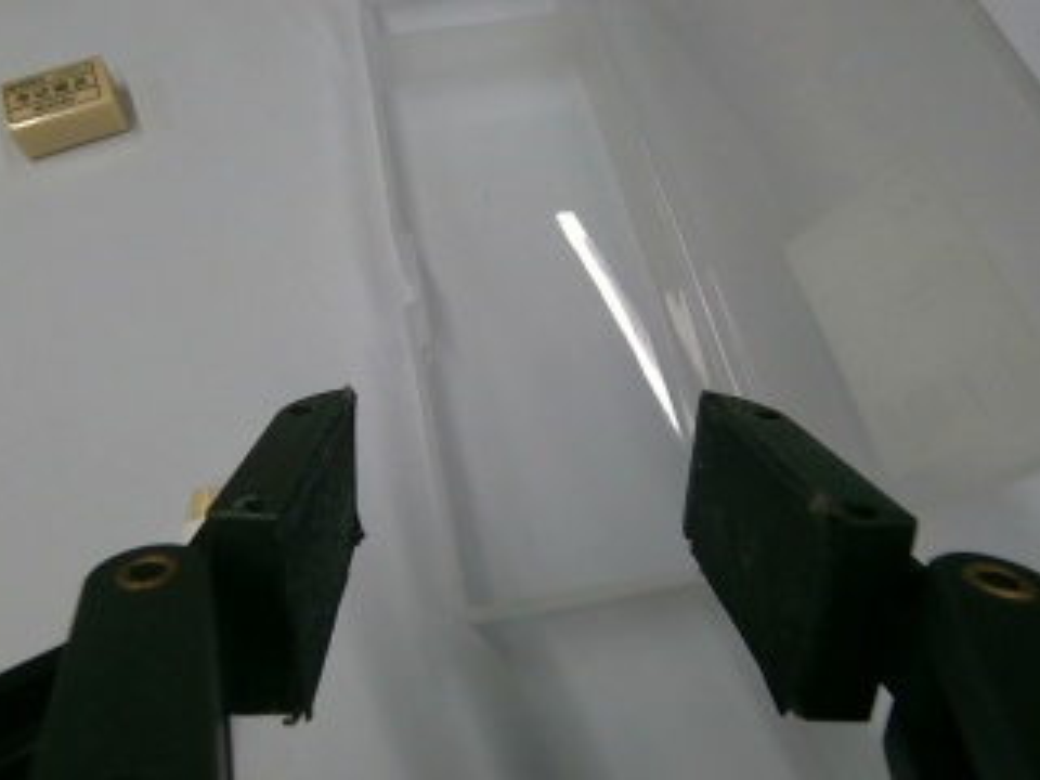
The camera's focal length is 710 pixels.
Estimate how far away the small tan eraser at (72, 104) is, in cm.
20.7
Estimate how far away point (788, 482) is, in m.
0.08
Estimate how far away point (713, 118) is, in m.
0.22
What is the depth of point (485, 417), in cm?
17.9
